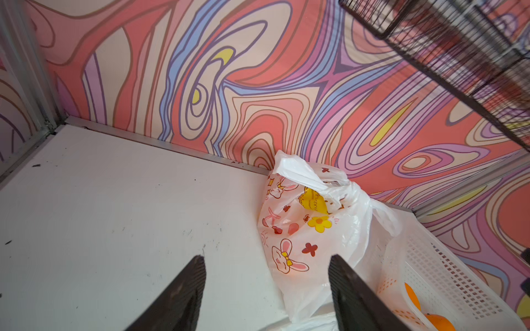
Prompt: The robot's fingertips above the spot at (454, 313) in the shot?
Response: Yes.

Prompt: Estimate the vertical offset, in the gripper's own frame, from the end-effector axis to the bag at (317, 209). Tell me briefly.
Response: Move 13.3 centimetres down.

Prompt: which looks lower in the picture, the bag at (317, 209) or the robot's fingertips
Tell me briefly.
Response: The robot's fingertips are lower in the picture.

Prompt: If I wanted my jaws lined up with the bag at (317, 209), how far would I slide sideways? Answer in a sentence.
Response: Relative to the jaws, the side-to-side position of the bag at (317, 209) is 9.3 centimetres right.

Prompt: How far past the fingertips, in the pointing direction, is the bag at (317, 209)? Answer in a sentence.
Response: The remaining forward travel before the fingers are even with the bag at (317, 209) is 19.9 centimetres.

